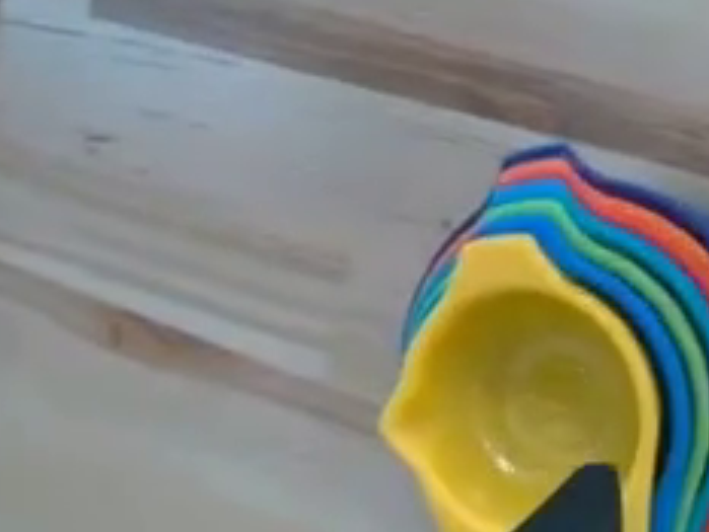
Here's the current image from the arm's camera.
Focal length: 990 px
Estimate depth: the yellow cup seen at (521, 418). Roughly 19.7 centimeters
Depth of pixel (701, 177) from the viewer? Roughly 23.5 centimeters
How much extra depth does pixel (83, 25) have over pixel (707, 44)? Roughly 12.0 centimeters
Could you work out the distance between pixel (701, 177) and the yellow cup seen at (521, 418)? Roughly 8.4 centimeters
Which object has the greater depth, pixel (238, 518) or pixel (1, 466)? Pixel (1, 466)
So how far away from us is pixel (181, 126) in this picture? Roughly 33.1 centimeters
